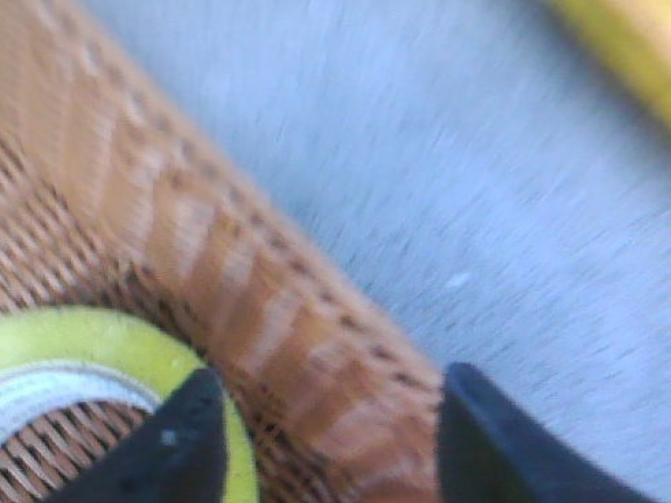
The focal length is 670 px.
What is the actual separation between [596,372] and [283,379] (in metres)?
0.129

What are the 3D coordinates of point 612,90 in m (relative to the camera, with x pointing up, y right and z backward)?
(0.074, 0.127, -0.313)

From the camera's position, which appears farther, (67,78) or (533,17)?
(533,17)

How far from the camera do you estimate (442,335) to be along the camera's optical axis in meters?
0.269

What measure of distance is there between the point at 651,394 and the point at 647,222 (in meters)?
0.074

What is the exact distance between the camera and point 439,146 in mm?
295

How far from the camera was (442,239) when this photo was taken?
282 millimetres

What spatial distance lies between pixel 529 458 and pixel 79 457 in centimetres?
18.4

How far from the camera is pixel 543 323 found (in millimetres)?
275

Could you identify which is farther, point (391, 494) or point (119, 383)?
point (391, 494)

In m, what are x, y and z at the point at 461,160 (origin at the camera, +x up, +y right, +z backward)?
(0.040, 0.055, -0.294)

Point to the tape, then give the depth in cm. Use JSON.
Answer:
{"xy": [58, 343], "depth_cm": 18.4}

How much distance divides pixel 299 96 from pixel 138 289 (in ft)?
0.362

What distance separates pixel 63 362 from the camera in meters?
0.183

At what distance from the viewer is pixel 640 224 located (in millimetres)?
293

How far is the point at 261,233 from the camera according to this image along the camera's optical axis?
0.203m

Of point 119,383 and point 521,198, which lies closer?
point 119,383

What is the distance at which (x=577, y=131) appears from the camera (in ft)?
0.998
